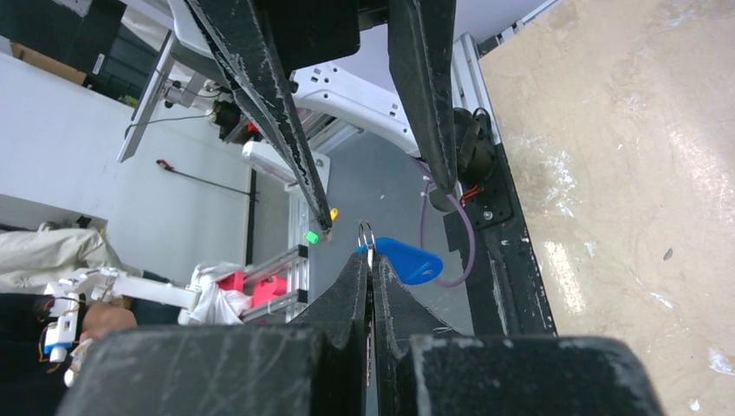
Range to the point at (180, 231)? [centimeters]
roughly 251.3 cm
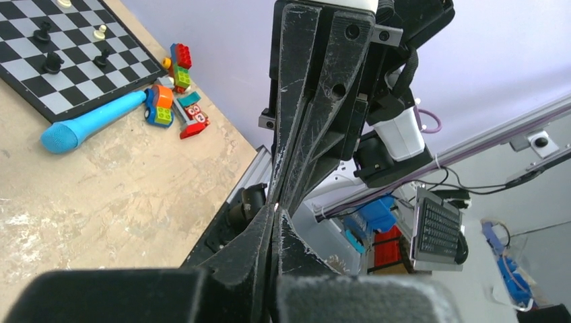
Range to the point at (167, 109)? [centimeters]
roughly 66.5 cm
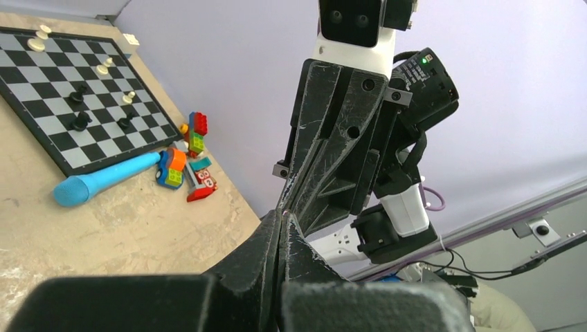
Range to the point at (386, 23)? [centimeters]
roughly 19.3 cm
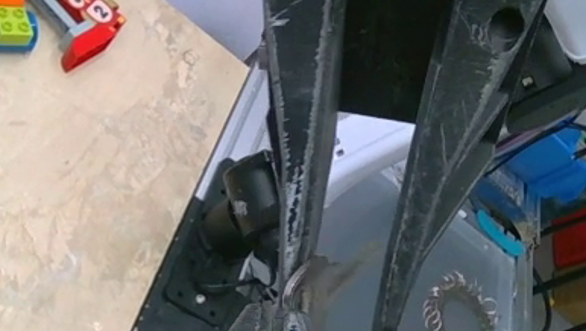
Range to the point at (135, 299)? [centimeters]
roughly 63.3 cm
